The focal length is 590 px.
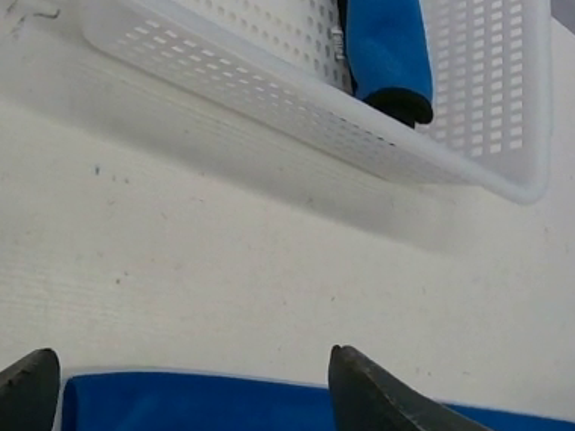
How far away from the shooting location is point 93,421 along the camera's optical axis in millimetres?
290

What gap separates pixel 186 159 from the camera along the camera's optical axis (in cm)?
36.4

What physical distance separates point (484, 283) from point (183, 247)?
306 millimetres

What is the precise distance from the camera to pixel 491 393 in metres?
0.515

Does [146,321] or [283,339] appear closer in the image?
[146,321]

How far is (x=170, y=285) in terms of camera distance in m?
0.338

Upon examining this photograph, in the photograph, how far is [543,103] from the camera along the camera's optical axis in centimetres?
44.6

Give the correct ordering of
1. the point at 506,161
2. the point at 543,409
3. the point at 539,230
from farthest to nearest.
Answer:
the point at 539,230
the point at 543,409
the point at 506,161

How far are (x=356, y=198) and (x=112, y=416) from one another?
0.243m

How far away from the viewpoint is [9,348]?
0.899 feet

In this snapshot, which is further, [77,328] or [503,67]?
[503,67]

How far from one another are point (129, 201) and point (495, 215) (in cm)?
37.0

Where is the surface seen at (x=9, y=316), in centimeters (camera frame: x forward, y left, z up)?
(27.7, 13.8, -5.0)

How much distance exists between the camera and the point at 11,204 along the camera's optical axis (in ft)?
0.949

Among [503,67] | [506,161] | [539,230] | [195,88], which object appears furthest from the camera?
[539,230]

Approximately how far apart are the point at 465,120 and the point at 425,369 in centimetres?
19.5

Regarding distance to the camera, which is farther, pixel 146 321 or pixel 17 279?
pixel 146 321

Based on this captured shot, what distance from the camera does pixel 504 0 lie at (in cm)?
48.6

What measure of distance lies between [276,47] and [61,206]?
0.200 m

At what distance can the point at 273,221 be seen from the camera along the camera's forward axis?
398mm

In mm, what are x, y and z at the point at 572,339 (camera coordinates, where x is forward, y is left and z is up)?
(620, -289, -127)

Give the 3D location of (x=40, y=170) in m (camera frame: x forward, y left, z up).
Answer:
(0.303, 0.131, 0.024)

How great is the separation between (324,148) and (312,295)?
0.338 feet
